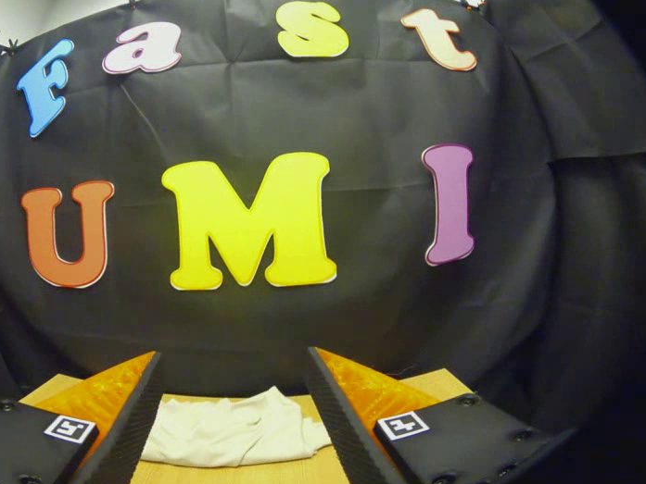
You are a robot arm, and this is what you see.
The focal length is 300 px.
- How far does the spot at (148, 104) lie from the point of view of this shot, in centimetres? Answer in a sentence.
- Seen from the camera, the spot at (148, 104) lies at a depth of 54.3 centimetres.
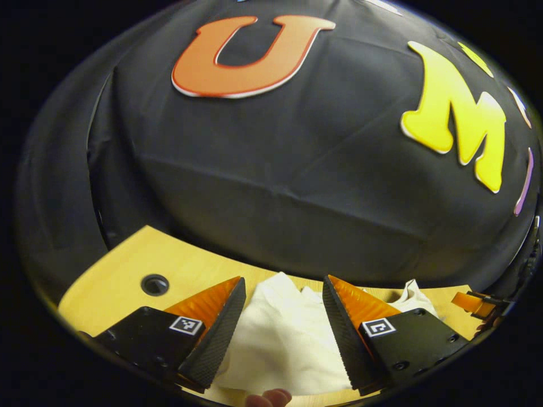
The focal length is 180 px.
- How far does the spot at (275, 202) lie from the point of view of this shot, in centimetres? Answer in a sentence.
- Seen from the camera, the spot at (275, 202) lies at a depth of 27.8 centimetres.
